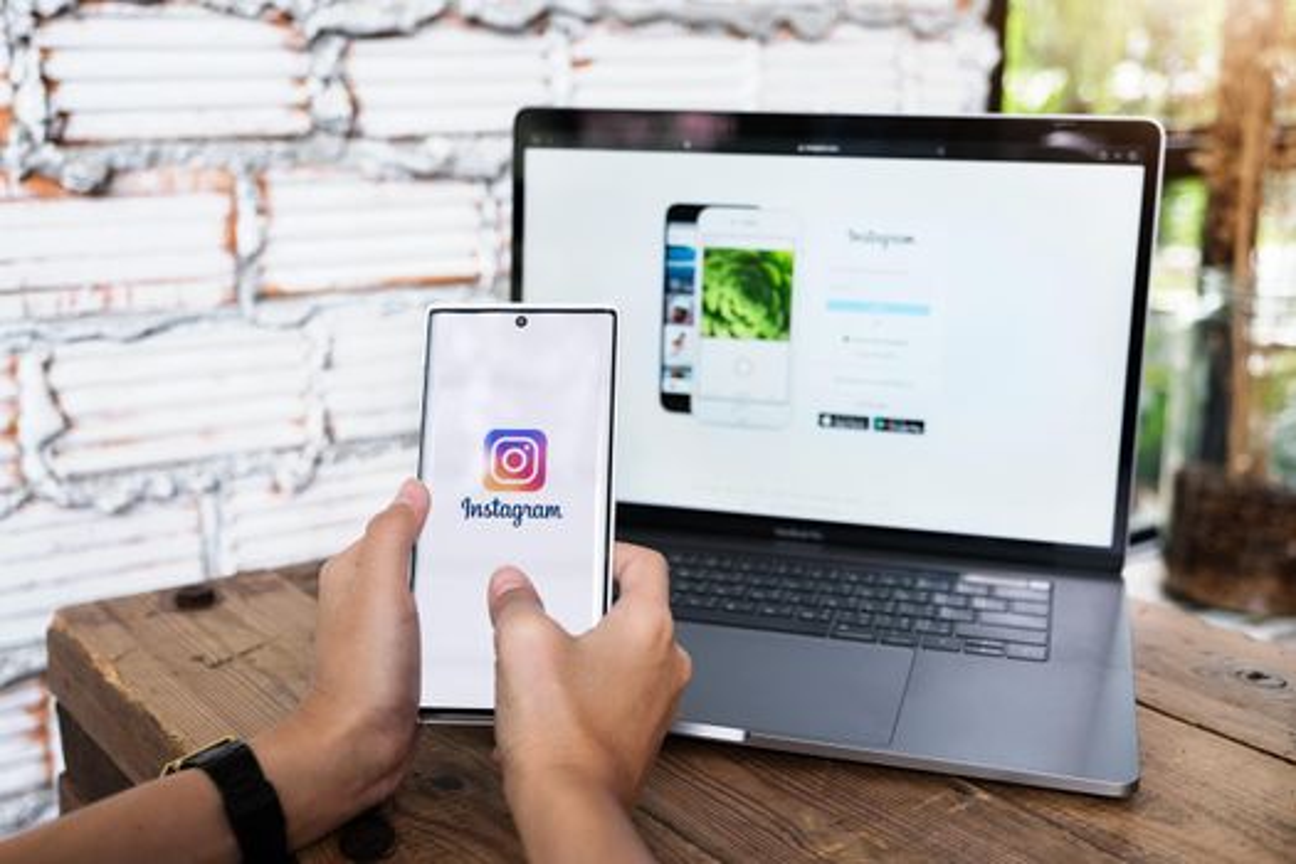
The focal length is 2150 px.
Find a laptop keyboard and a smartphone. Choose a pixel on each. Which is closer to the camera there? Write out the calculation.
Laptop keyboard: at (865, 601), depth: about 105.7 cm
Smartphone: at (509, 480), depth: about 93.1 cm
Compare the depths: 93.1 < 105.7
Closer to the camera: smartphone
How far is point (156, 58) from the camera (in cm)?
112.3
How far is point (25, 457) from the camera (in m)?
1.115
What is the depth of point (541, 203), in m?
1.141
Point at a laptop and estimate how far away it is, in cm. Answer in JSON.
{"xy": [870, 415], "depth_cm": 110.6}
